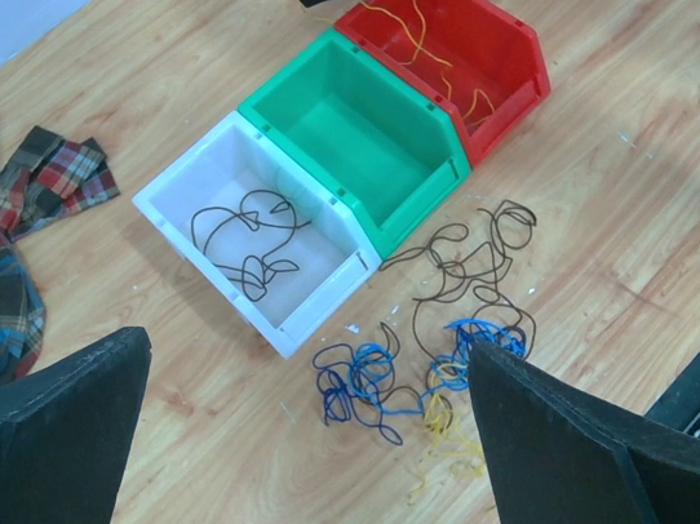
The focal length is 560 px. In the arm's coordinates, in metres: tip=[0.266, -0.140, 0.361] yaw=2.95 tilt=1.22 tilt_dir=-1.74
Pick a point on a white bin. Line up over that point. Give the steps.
White bin: pixel (233, 164)
Where the gripper would land: (339, 437)
Offset right in the picture ≈ -0.099 m
Offset up in the picture ≈ 0.246 m
Picture right, in the arm's axes = (cos(yaw), sin(yaw)) = (cos(2.95), sin(2.95)) = (-0.982, 0.190)
Picture up, in the arm's axes = (-sin(yaw), cos(yaw)) = (-0.190, -0.982)
Move = offset right × picture right + offset up × picture up = -0.099 × (-0.982, 0.190) + 0.246 × (-0.190, -0.982) = (0.050, -0.260) m
New position = tip + move = (0.266, -0.140) + (0.050, -0.260) = (0.316, -0.400) m
Distance to move = √(0.050² + (-0.260)²) = 0.265 m
Lined up before moving (within 0.02 m)? 0.265 ≥ 0.02, so no
